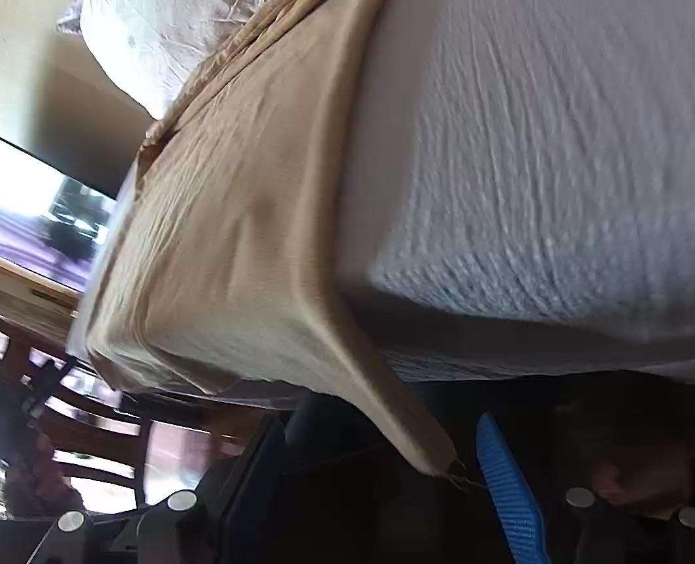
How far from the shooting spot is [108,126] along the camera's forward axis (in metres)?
0.868

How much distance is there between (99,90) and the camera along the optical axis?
2.505 feet

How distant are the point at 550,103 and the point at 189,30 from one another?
54.6 centimetres

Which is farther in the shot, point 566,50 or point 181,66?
point 181,66

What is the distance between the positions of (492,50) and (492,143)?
0.137ft

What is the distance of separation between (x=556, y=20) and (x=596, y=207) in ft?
0.238

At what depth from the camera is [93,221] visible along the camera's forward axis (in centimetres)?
304.9

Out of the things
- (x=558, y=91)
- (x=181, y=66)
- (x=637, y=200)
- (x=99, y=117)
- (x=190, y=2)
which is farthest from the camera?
(x=99, y=117)

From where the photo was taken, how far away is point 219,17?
0.430 m

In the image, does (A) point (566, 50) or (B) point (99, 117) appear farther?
(B) point (99, 117)

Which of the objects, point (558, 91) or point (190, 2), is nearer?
point (558, 91)

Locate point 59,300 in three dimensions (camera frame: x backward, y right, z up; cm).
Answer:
(-259.6, -230.0, -8.6)

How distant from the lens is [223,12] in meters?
0.422

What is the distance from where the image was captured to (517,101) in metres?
0.092

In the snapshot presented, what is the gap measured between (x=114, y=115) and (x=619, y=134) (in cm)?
108.5

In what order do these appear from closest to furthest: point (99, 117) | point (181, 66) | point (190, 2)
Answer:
point (190, 2)
point (181, 66)
point (99, 117)

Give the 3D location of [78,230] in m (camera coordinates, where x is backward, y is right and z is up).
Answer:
(-2.966, -2.381, 0.504)

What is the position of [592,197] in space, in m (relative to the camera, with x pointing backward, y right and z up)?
(-0.069, 0.049, 0.018)

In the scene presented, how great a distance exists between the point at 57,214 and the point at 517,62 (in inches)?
151.15

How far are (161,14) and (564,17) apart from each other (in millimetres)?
555

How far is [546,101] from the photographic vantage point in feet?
0.279

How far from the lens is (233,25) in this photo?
441mm

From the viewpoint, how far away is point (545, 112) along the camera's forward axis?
84 millimetres
